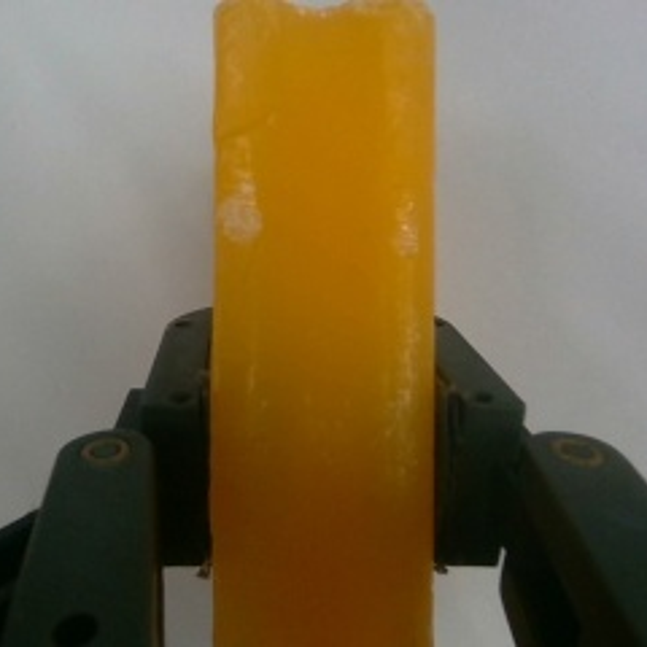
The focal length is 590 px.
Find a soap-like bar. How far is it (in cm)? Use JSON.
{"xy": [322, 494], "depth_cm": 7.7}
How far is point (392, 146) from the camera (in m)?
0.078
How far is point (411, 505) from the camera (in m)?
0.078
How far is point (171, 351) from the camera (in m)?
0.092
